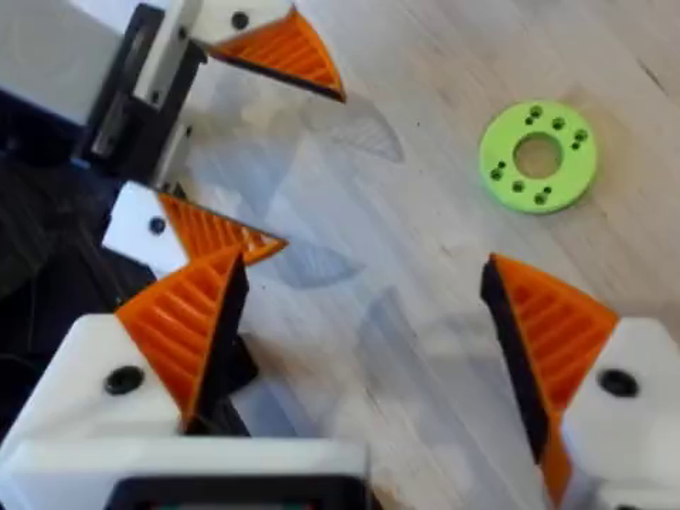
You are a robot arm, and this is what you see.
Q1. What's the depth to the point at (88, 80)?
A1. 28.0cm.

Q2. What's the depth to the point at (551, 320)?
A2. 17.0cm.

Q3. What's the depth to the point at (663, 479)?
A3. 12.1cm.

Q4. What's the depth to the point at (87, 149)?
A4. 28.6cm.

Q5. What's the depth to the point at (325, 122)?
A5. 46.5cm.

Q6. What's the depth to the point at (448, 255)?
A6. 43.2cm.

